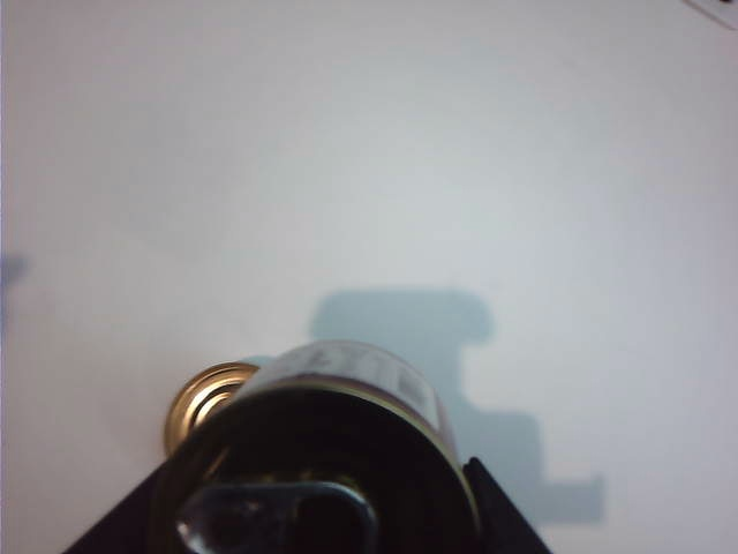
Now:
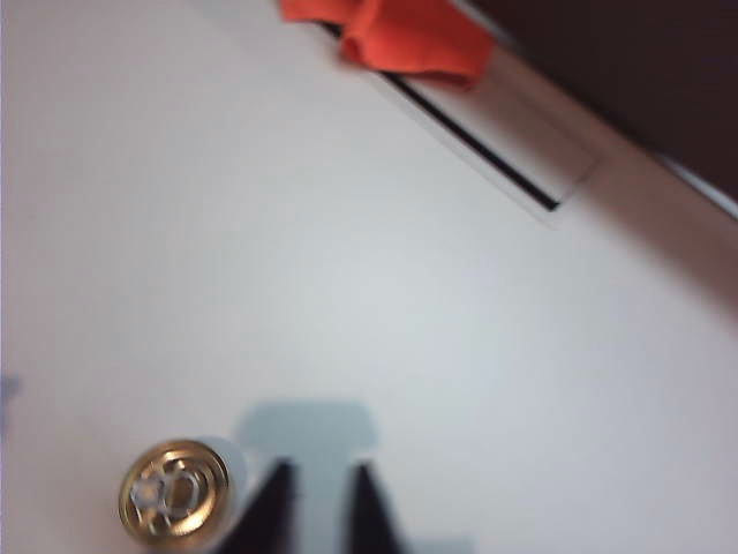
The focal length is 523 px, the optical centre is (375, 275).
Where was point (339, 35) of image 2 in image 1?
out of view
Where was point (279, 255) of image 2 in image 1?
[336, 95]
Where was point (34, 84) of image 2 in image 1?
out of view
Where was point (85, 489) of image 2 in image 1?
[109, 407]
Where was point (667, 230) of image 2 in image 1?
out of view
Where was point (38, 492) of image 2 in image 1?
[53, 410]
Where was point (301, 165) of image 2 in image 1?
out of view
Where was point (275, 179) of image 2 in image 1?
out of view
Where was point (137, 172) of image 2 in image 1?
out of view
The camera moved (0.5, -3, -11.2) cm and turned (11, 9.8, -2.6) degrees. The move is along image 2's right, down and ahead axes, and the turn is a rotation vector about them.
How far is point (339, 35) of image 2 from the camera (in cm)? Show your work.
Match in image 1: out of view, so can't triangulate
Depth by eye ≈ 53.3 cm
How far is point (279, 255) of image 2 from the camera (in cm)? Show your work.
Match in image 1: (336, 95)
Lens distortion: small
Without the rotation = (336, 95) rotated by (-11, -9.8, 2.6) degrees = (254, 195)
Shift in y = 195 − 255 = -60 px
Pixels from centre = 195 − 275 = -80 px
Depth = (focal length × move down − pixels from centre × move ahead) / shift = (523 × (-3) − (-80) × (-11.2)) / (-60) = (-1569 − 896) / (-60) = -2465 / (-60) = 41.1 cm
